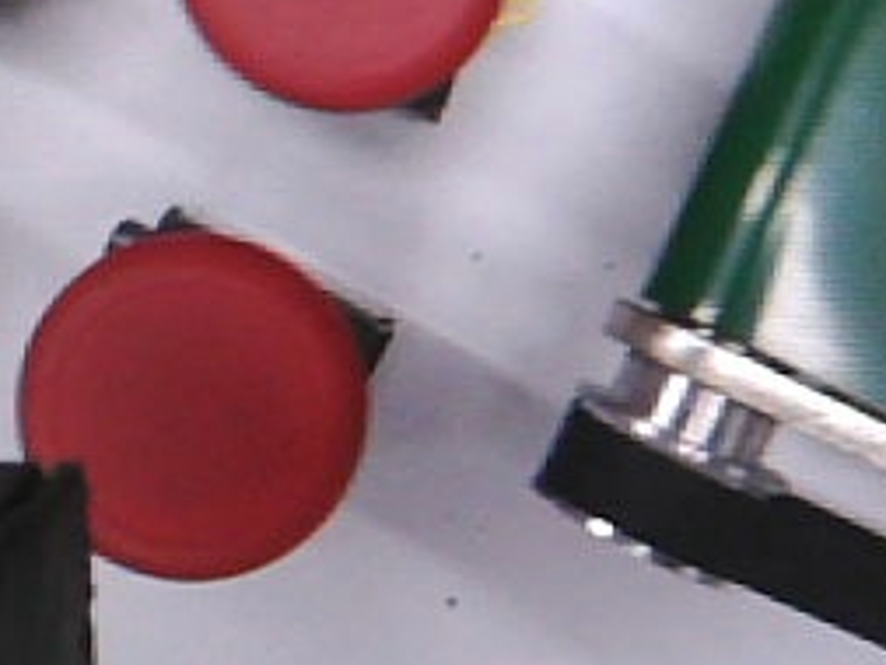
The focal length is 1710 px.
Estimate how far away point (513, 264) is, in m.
0.265
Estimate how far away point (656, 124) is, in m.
0.266
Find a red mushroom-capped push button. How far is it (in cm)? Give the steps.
Position in the image: (190, 372)
Edge pixels: (102, 263), (300, 544)
Size in the image = sqrt((300 - 102)^2 + (544 - 263)^2) = 344 px
True size ≈ 3.8 cm
Distance from the camera = focal length * true size / size in the image = 1710 * 3.8 / 344 = 18.9 cm
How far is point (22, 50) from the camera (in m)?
0.263
